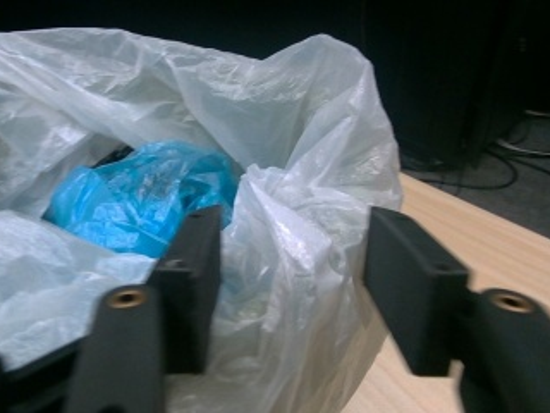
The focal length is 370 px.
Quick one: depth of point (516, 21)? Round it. 124 cm
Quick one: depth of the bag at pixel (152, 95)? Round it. 22 cm
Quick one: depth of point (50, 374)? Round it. 6 cm
